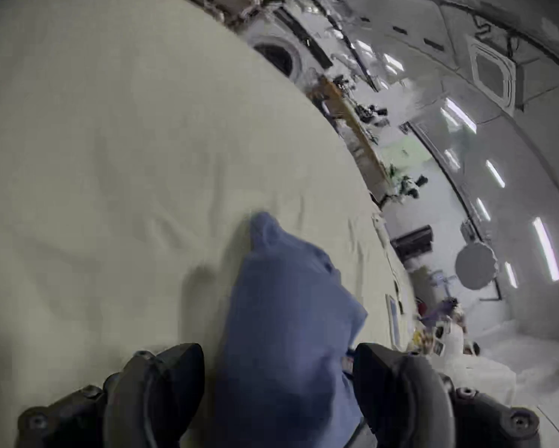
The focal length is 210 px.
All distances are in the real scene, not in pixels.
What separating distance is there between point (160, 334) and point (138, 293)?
2.3cm

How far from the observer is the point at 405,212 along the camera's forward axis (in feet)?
14.440

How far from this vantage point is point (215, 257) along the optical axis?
5.39 inches

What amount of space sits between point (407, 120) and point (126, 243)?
7.930 m

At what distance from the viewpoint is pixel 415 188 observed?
364.1 centimetres

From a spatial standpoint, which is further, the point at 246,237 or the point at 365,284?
the point at 365,284

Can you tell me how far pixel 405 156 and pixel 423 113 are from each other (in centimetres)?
273.0

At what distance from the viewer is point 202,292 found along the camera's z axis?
0.117 m

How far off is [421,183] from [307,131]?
4218mm

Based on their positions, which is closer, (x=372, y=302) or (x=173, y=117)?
(x=173, y=117)

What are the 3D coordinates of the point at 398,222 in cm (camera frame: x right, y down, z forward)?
(270.5, -10.0, 440.6)

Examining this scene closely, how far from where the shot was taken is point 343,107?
1543mm

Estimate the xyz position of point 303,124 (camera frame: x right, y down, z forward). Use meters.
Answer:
(0.067, -0.283, 0.563)

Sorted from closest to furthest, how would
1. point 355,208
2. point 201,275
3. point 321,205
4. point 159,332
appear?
1. point 159,332
2. point 201,275
3. point 321,205
4. point 355,208

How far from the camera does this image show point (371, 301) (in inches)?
15.46

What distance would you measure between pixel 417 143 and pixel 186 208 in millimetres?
6087

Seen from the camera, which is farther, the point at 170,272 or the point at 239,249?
the point at 239,249

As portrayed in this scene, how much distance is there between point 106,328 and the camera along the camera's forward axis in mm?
65

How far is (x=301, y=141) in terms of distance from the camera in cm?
45.2

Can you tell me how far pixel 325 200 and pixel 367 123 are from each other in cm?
448.9

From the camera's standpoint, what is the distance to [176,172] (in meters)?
0.140

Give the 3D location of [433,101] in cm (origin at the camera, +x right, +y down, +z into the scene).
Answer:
(493.8, -411.8, 505.4)

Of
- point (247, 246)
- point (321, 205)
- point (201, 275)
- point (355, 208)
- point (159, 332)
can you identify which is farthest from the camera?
point (355, 208)
